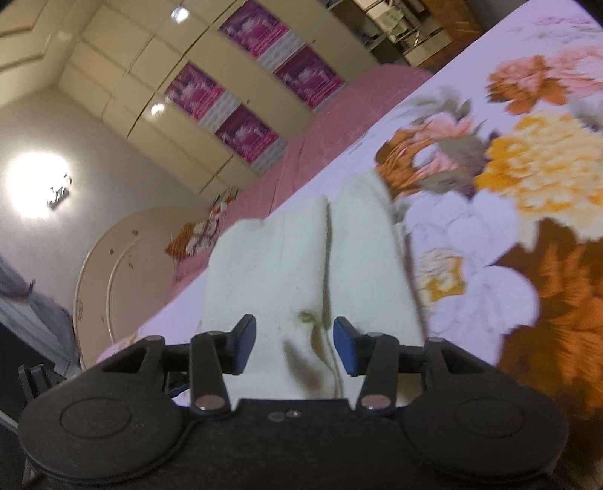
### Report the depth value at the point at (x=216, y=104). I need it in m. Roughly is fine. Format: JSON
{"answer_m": 2.1}

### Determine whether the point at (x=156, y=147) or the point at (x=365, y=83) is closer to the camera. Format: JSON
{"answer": "point at (x=365, y=83)"}

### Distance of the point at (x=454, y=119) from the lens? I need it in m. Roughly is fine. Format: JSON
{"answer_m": 0.2}

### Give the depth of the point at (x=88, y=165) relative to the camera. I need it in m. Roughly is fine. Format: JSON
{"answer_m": 1.7}

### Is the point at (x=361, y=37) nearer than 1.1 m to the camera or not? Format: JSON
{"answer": false}

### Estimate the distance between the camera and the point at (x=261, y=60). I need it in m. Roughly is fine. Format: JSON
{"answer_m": 1.9}

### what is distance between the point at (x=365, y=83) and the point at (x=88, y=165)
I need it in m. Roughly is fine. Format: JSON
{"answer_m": 2.1}

